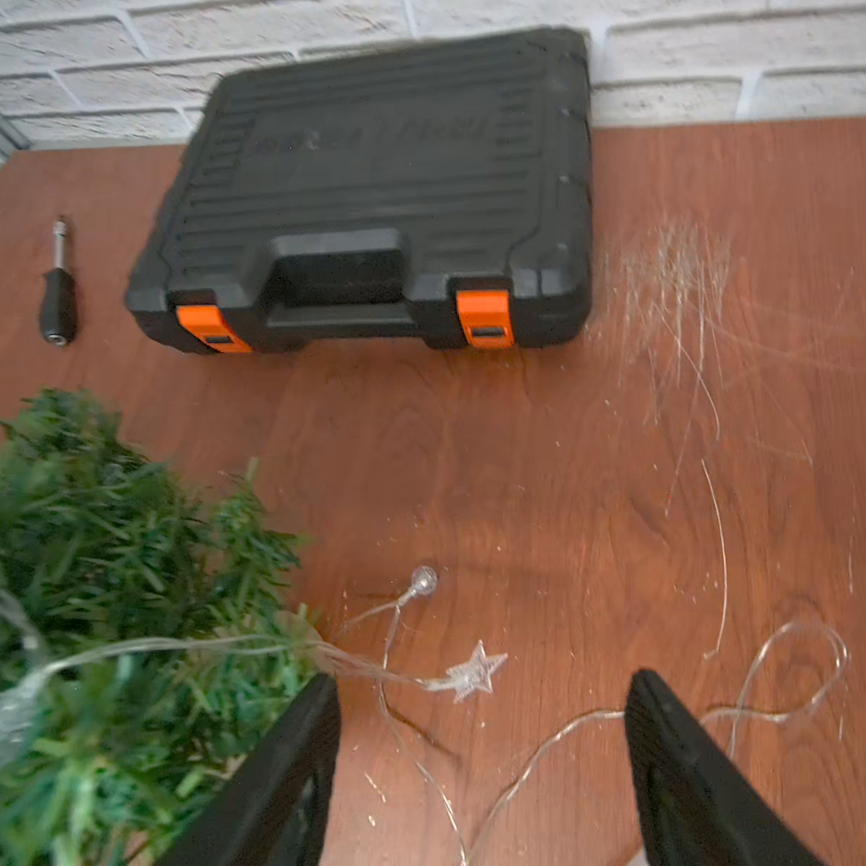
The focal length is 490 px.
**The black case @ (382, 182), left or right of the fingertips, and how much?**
8.4cm left or so.

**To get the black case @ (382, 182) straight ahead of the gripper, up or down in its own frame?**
Shift up.

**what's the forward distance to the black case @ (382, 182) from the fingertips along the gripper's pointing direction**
Approx. 35.6cm.

